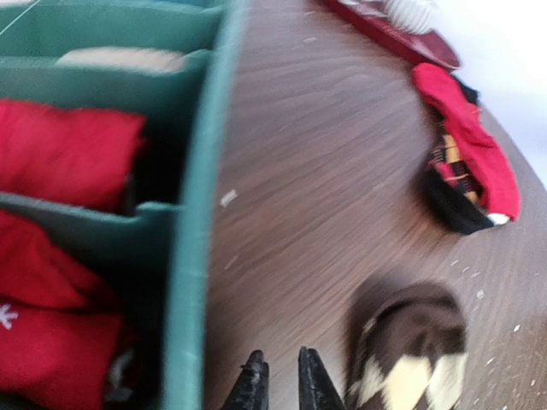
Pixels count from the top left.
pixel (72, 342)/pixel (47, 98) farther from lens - Pixel (47, 98)
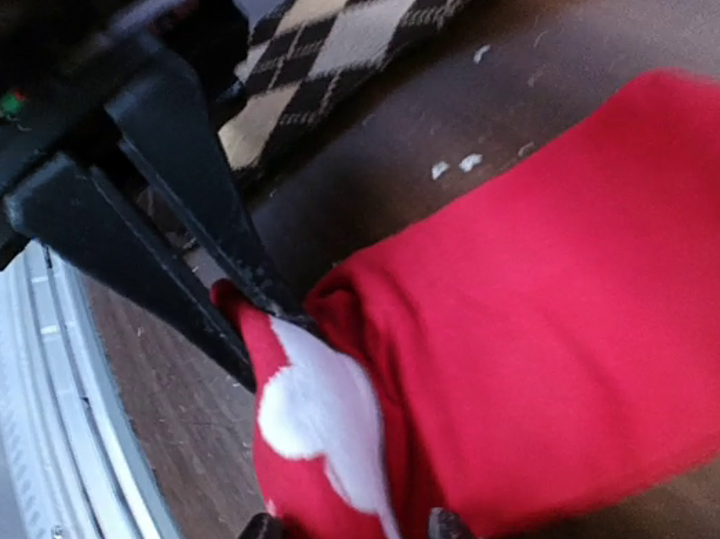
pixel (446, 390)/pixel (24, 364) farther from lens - Pixel (24, 364)
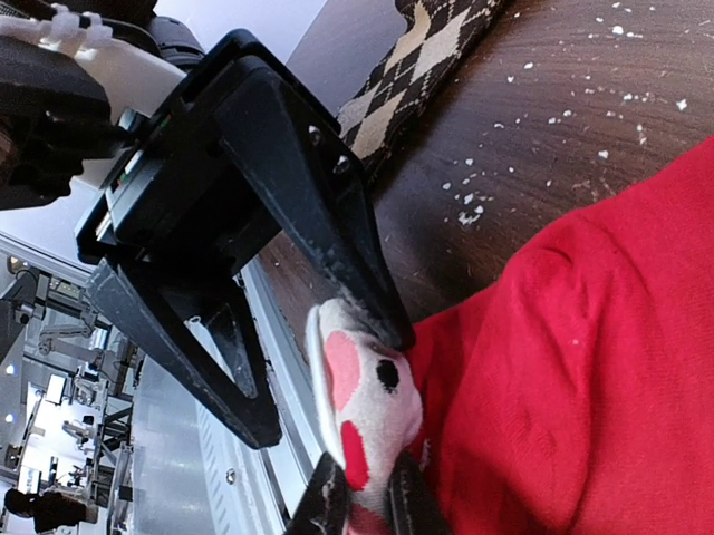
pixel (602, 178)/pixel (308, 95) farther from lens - Pixel (308, 95)
